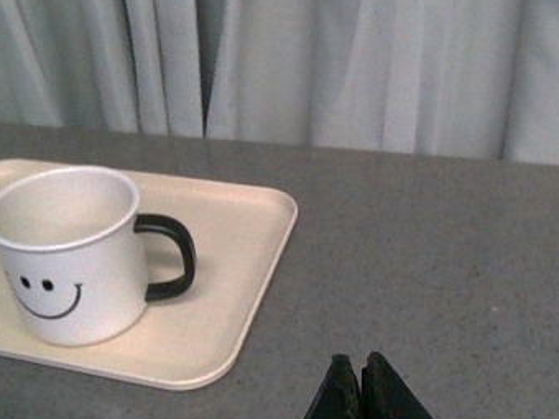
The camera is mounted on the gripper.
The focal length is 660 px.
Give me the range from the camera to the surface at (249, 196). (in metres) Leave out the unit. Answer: 0.580
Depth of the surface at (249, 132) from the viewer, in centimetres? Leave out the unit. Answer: 69.3
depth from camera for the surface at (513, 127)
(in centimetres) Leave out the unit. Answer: 61.3
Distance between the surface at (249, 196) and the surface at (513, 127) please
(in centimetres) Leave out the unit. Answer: 25.9
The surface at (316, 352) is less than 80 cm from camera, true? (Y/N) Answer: Y
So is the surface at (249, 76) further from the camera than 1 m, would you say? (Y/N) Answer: N
